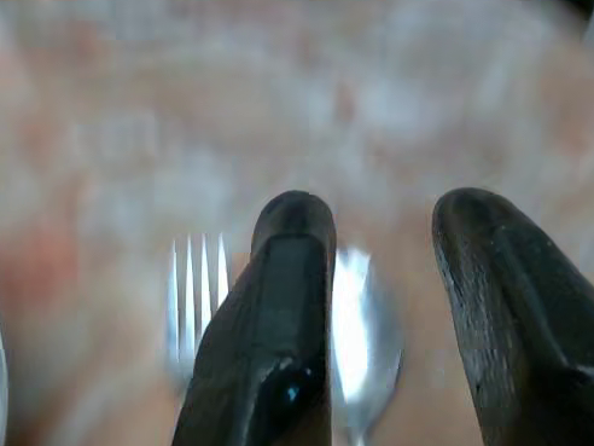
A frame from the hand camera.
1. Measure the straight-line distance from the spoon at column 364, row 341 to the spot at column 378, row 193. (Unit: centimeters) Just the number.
7.8
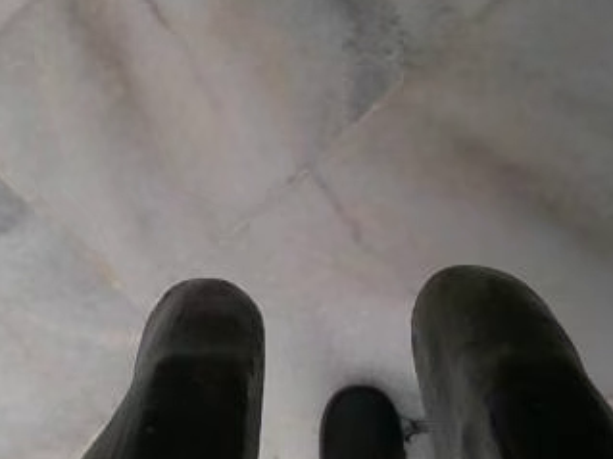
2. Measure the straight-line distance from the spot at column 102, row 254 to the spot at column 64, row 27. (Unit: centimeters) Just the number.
20.4
